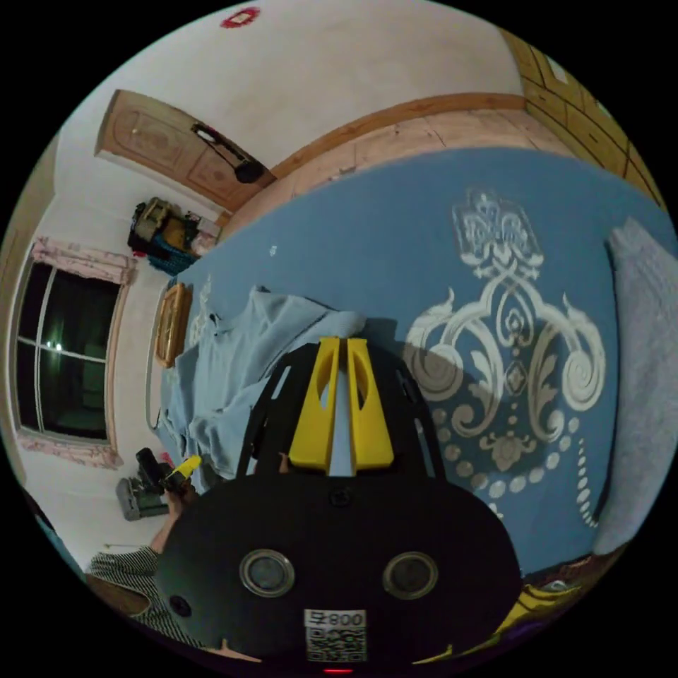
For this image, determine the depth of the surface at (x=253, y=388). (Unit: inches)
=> approx. 11.1 in
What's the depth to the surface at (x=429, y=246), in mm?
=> approx. 188 mm
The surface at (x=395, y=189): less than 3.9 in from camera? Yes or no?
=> no
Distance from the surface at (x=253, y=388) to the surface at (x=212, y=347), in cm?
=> approx. 21.8 cm
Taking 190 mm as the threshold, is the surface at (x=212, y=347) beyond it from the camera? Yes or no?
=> yes
